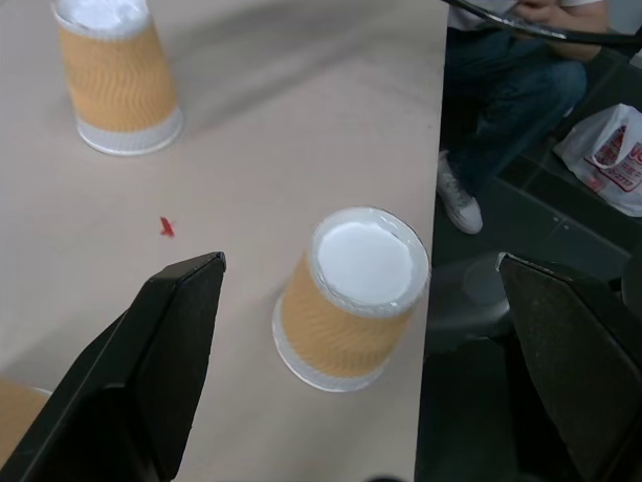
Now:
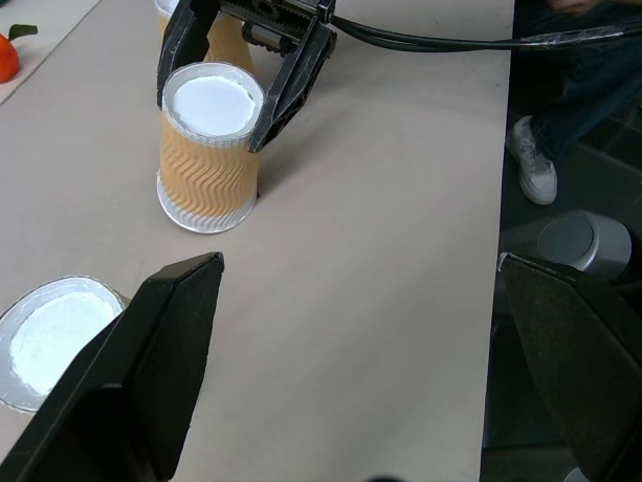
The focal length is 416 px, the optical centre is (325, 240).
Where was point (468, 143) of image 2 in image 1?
[399, 184]
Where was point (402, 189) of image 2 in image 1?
hidden
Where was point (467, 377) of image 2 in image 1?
[395, 442]
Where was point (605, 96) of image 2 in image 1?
[523, 139]
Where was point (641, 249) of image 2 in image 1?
hidden
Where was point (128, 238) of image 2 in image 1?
[6, 282]
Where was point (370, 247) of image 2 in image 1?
hidden
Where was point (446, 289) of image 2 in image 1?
hidden
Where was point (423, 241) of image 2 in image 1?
hidden
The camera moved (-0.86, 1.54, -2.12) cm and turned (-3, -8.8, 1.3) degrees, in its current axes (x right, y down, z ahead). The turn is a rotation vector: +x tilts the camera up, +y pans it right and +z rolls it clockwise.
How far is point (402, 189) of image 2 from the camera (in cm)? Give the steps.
In image 1: hidden, so can't triangulate
Estimated depth ≈ 29.8 cm
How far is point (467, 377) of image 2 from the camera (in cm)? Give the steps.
In image 1: (395, 442)
Lens distortion: small
Corrected for the turn = (395, 442) rotated by (3, 8.8, -1.3) degrees = (465, 421)
Disparity in y = 421 - 377 = 44 px
Pixels from centre = 421 - 240 = 181 px
Depth = (focal length · move down - pixels from centre · move ahead) / disparity = (416 · 1.54 - 181 · (-2.12)) / 44 = (640.64 - (-383.72)) / 44 = 1024.36 / 44 = 23.3 cm
